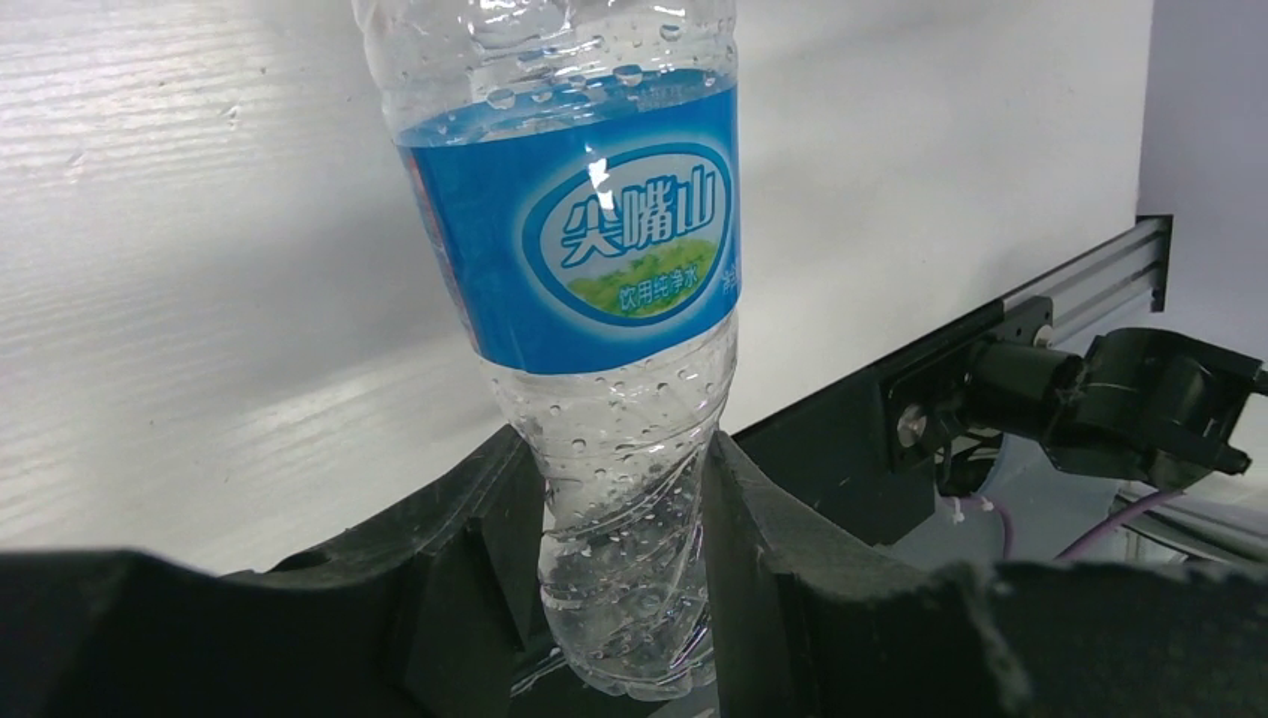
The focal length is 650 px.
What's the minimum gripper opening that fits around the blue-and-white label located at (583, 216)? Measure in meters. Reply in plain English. Width-wise, the blue-and-white label located at (583, 216) comes in at 0.050 meters.
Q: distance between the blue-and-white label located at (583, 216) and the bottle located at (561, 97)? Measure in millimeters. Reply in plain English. The vector from the blue-and-white label located at (583, 216) to the bottle located at (561, 97) has a length of 17 millimeters.
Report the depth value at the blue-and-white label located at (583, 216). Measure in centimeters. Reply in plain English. The estimated depth of the blue-and-white label located at (583, 216) from the camera is 9.6 centimeters.
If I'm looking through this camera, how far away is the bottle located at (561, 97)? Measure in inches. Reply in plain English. The bottle located at (561, 97) appears at a camera distance of 3.6 inches.
